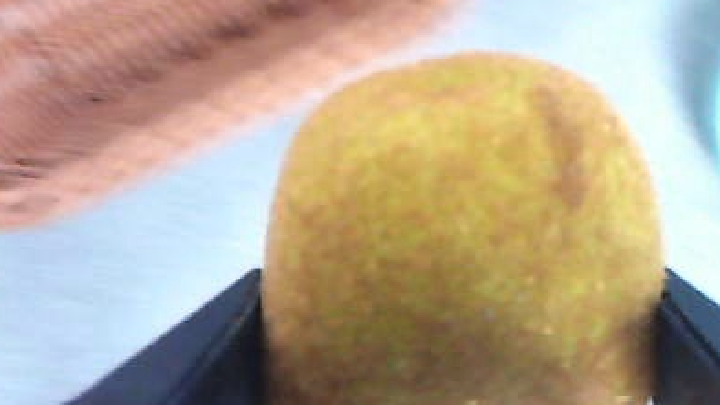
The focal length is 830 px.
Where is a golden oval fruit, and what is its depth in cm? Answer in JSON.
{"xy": [464, 283], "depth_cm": 9.5}
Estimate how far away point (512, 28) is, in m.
0.340
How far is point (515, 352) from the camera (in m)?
0.096
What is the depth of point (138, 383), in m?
0.089
